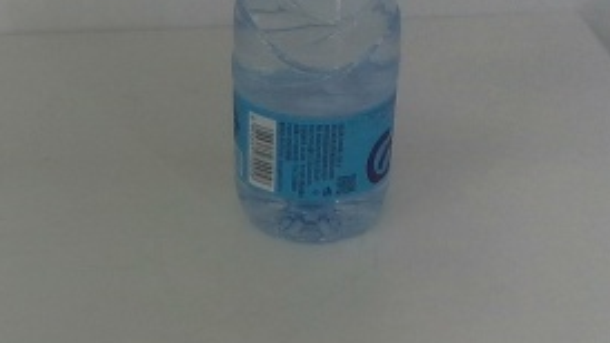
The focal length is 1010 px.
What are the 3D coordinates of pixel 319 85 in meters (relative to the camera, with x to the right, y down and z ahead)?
(0.005, -0.032, 0.383)

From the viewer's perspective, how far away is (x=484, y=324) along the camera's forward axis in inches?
15.32

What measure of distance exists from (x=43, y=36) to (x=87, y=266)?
24.0 cm

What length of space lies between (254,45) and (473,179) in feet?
0.47

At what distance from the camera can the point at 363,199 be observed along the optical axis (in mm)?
417

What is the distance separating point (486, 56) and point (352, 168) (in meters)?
0.21

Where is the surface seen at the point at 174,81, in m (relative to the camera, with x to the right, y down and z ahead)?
(-0.072, -0.050, 0.558)

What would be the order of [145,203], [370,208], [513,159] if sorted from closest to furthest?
1. [370,208]
2. [145,203]
3. [513,159]

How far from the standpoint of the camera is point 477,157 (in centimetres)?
49.5

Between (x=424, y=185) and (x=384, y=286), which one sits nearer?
(x=384, y=286)

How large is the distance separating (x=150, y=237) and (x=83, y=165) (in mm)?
70

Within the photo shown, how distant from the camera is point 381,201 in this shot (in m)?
0.43

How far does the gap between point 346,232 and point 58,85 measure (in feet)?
0.70

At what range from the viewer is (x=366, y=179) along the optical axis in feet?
1.35

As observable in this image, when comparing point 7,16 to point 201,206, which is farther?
point 7,16

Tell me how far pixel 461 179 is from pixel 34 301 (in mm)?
205

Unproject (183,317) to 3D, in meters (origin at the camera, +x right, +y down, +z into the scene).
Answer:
(-0.046, 0.056, 0.384)

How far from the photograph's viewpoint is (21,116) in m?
0.52

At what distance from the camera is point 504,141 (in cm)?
51.0

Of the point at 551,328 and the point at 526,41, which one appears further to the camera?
the point at 526,41

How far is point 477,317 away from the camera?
39.2cm

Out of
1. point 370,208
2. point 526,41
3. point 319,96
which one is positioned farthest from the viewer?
point 526,41

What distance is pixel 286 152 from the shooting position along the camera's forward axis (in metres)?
0.40
